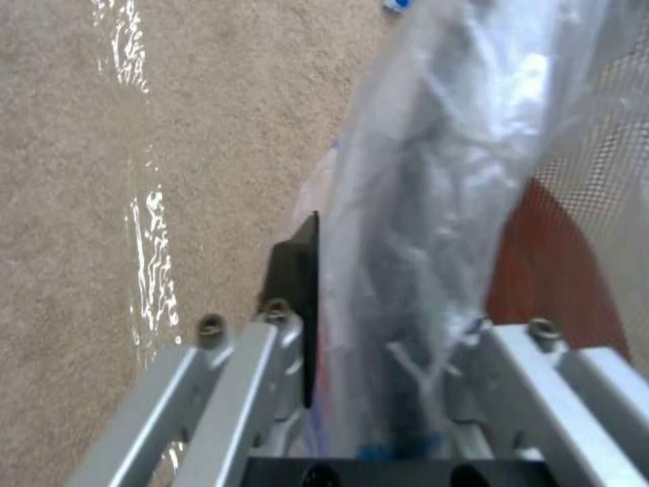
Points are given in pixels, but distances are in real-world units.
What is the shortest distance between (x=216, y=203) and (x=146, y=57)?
0.14 meters

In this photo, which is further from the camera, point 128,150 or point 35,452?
point 128,150

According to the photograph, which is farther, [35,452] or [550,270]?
[35,452]

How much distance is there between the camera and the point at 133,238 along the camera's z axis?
0.983 ft

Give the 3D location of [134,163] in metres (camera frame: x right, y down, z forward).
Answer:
(-0.184, -0.058, 0.316)

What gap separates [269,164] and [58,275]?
199mm

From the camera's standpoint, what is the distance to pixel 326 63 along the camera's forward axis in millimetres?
379

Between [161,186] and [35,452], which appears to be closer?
[35,452]

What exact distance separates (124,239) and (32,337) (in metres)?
0.09

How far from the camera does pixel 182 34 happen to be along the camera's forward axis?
1.168 feet

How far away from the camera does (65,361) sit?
263mm

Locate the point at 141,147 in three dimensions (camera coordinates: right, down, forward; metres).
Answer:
(-0.180, -0.071, 0.322)

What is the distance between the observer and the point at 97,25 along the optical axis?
33.6 cm

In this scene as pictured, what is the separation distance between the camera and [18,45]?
318 mm

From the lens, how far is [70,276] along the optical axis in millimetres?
278

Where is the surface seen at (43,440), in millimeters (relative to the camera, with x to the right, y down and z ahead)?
(-217, 114, 251)

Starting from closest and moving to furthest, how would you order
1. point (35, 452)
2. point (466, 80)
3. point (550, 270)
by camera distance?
point (466, 80)
point (550, 270)
point (35, 452)

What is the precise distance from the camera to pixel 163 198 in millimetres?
317

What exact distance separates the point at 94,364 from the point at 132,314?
4.0 cm

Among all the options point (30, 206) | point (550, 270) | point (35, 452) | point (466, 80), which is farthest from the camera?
point (30, 206)

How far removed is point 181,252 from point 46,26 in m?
0.22

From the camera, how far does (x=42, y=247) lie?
27.9 centimetres
